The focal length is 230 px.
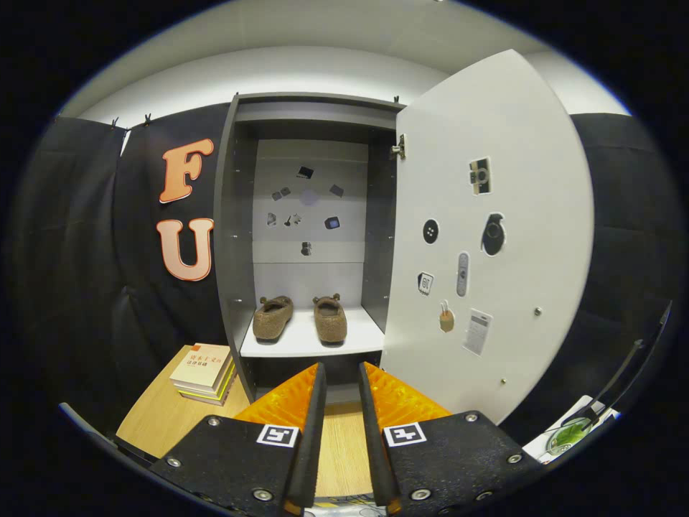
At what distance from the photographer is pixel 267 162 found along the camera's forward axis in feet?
2.18

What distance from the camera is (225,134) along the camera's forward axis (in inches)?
13.75

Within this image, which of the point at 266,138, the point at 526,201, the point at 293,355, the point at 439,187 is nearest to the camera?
the point at 526,201

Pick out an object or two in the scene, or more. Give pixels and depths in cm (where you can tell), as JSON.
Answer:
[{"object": "wooden tabletop", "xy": [161, 420]}, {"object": "shoe cabinet", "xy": [237, 237], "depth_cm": 50.6}]

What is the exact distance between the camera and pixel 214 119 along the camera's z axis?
714mm

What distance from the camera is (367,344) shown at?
517mm

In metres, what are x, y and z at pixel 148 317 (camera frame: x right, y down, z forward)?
(-0.878, 0.288, 0.746)

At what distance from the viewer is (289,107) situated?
1.232 ft

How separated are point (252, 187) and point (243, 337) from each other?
1.624ft

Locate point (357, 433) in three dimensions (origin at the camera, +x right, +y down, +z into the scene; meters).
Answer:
(0.037, 0.535, 0.460)

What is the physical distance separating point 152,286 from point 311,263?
719mm

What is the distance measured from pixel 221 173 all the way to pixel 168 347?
0.96m

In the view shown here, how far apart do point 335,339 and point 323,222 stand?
1.351 ft

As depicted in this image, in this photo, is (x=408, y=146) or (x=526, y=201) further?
(x=408, y=146)

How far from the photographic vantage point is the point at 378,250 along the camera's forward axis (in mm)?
628

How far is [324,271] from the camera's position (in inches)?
29.61

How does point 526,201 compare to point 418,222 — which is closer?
point 526,201

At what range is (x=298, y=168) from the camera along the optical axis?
2.271 ft
